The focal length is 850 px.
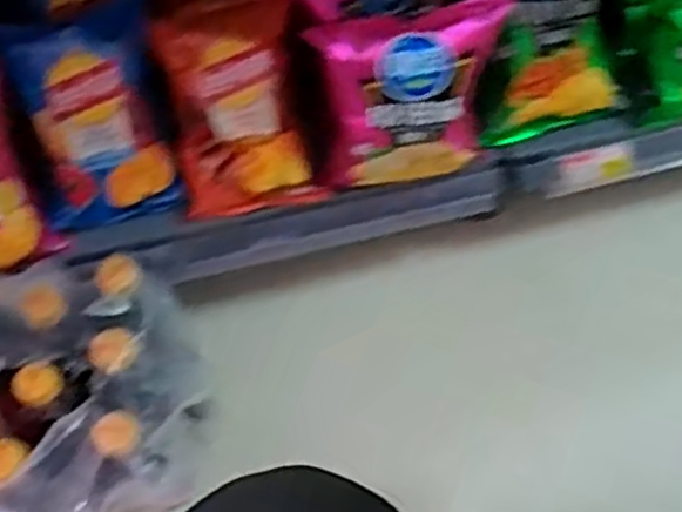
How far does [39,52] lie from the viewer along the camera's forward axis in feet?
2.381

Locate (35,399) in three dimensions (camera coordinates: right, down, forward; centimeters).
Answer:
(-23.4, 11.0, 65.2)

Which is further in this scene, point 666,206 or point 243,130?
point 666,206

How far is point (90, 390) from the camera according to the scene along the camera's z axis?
64.7 centimetres

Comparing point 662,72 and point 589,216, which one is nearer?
point 662,72

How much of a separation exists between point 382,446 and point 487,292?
20.7 centimetres

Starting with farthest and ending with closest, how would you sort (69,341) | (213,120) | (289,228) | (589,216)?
1. (589,216)
2. (289,228)
3. (213,120)
4. (69,341)

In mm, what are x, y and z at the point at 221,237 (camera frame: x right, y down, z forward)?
(-114, -17, 810)

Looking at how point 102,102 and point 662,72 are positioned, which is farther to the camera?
point 662,72

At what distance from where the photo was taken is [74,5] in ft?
2.464

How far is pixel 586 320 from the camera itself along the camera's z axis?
103.4 centimetres

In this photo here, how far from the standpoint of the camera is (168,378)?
0.732 meters

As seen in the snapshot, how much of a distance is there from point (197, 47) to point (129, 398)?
0.304m

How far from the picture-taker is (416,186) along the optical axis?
0.812m

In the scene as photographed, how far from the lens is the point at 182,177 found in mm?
777

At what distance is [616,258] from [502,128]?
1.013 feet

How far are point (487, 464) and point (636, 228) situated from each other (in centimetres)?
33.1

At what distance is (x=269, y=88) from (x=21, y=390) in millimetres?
319

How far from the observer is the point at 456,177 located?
31.61 inches

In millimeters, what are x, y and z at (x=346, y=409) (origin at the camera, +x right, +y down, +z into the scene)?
(7, 171, 946)

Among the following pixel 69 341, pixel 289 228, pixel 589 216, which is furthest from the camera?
pixel 589 216

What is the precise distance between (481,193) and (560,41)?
15.6cm

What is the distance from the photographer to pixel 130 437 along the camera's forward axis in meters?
0.633
